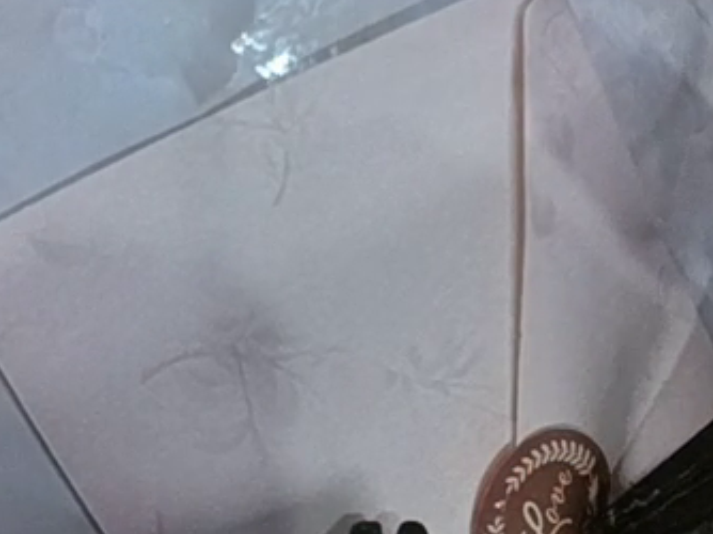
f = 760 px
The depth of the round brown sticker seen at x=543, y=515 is 0.119 m.
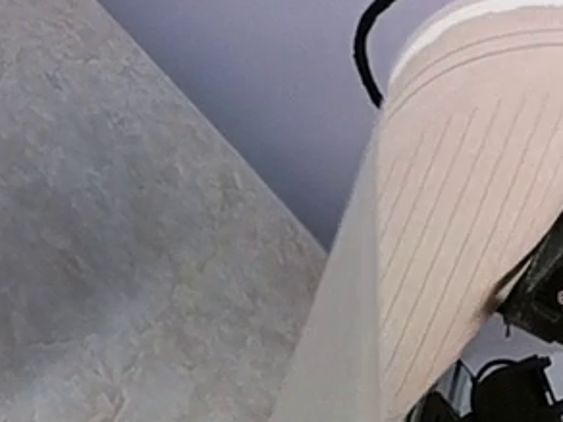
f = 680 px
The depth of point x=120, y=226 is 0.535 m.
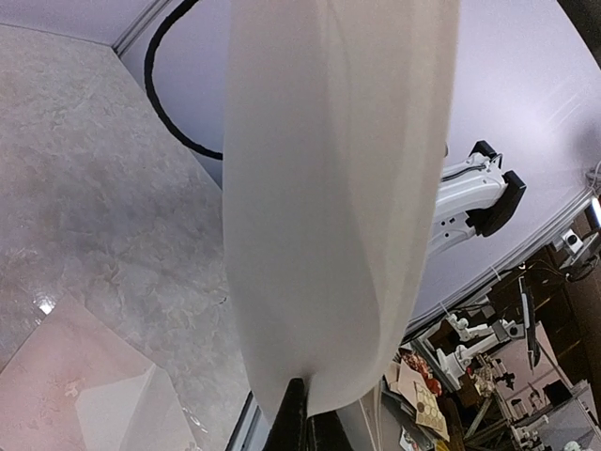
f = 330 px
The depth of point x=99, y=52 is 0.561 m.
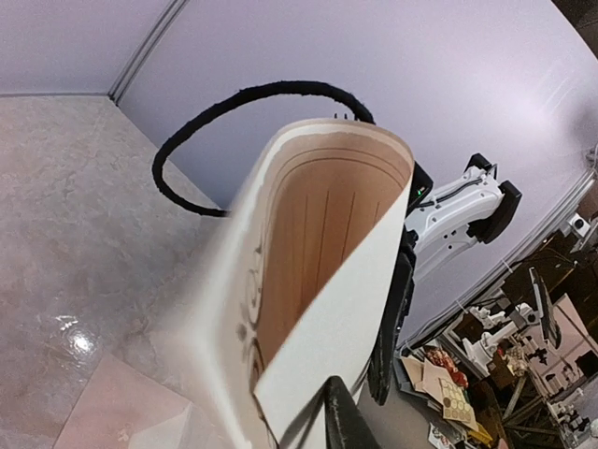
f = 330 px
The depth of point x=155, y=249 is 0.473 m.
